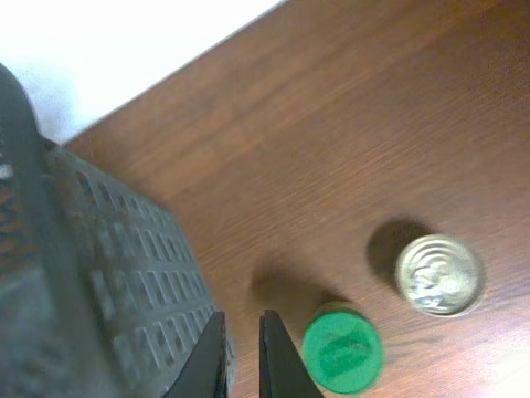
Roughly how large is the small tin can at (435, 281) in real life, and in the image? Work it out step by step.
Real size ≈ 7.1 cm
Endpoints: (414, 305), (466, 248)
Size in pixels = √((466 - 414)² + (305 - 248)²) = 77 px
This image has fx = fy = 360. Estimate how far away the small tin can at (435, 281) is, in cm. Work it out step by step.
Depth = focal length × real size / size in pixels = 360 × 7.1 / 77 = 33.2 cm
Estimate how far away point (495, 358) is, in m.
0.337
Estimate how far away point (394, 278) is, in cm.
36.8
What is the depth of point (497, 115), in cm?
36.8
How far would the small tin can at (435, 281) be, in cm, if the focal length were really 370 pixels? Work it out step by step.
Depth = focal length × real size / size in pixels = 370 × 7.1 / 77 = 34.1 cm
